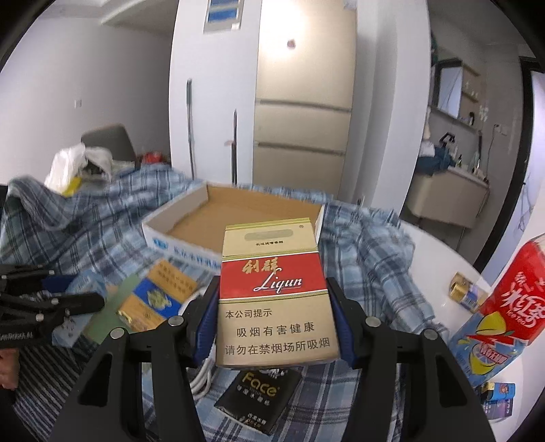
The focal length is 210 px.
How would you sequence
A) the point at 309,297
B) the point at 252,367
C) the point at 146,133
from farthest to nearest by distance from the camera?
the point at 146,133 > the point at 309,297 > the point at 252,367

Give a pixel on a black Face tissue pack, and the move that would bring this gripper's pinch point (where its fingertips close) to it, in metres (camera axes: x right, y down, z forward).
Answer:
(259, 398), offset (-0.010, 0.093, -0.010)

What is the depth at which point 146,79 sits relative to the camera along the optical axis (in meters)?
2.171

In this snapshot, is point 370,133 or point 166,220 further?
point 370,133

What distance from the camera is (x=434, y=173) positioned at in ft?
3.304

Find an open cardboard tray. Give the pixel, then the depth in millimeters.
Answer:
(181, 248), 251 millimeters

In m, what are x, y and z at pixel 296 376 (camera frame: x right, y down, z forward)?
(0.020, 0.122, 0.137)

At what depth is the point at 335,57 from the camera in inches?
30.62

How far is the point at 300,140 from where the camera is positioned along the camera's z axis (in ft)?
3.488

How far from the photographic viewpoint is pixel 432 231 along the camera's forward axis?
1.659 metres

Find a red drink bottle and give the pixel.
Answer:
[504,306]

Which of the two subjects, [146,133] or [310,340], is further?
[146,133]

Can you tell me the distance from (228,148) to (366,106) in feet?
3.881

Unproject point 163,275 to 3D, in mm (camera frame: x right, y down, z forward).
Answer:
(-115, 52, 198)

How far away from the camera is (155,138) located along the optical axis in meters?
2.873

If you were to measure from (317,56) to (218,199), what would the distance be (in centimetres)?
96.8

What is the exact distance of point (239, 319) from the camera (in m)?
0.090

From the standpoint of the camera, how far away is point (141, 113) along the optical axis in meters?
2.375

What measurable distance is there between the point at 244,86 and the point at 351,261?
1.597m

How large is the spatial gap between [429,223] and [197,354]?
2.209 metres
